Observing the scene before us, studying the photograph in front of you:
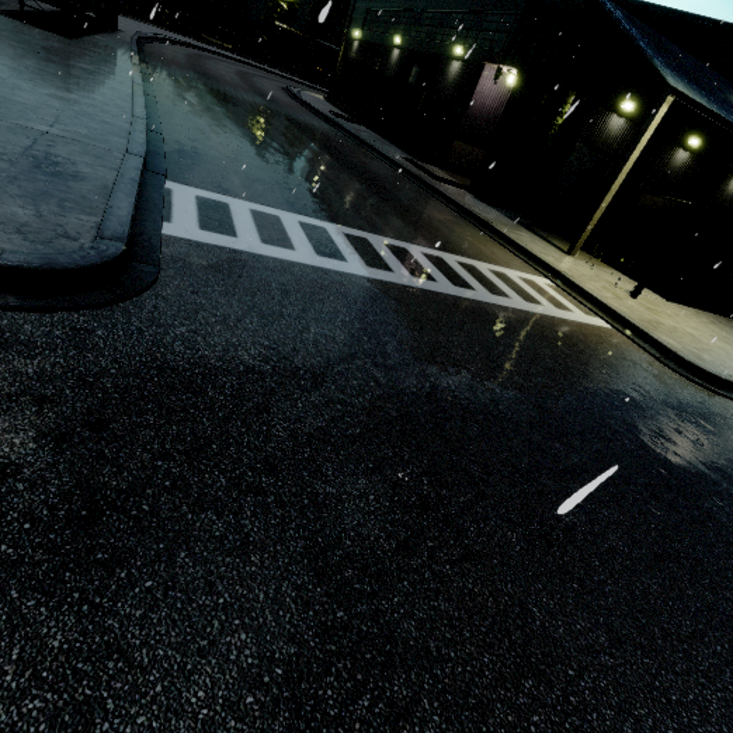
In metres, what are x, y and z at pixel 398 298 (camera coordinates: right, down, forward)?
(0.55, -1.20, 8.10)

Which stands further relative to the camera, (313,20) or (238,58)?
(313,20)

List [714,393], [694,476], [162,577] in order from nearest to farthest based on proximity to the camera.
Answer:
[162,577]
[694,476]
[714,393]

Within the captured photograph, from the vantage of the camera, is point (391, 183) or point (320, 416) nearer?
point (320, 416)

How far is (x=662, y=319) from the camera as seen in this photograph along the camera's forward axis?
1329 centimetres

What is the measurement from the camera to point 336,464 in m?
4.06

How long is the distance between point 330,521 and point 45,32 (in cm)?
2365

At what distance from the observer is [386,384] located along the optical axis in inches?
218

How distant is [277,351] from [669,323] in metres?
12.5

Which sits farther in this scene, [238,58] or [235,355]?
[238,58]

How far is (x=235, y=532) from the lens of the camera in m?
3.12

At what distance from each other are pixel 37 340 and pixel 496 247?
13.6 m

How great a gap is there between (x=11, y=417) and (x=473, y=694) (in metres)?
3.77

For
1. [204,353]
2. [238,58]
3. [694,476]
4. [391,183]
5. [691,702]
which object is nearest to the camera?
[691,702]

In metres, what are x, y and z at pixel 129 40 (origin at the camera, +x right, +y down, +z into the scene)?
(-14.01, -19.22, 27.20)

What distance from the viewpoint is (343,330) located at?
632 centimetres

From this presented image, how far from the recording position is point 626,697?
10.3 ft

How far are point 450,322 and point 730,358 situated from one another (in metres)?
9.13

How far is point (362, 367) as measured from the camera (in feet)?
18.6

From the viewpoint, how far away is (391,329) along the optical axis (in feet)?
22.7

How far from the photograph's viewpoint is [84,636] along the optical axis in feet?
7.54

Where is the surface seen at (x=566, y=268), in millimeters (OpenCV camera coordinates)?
(6340, -3073, 14638)

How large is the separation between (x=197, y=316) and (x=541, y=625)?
4.64m
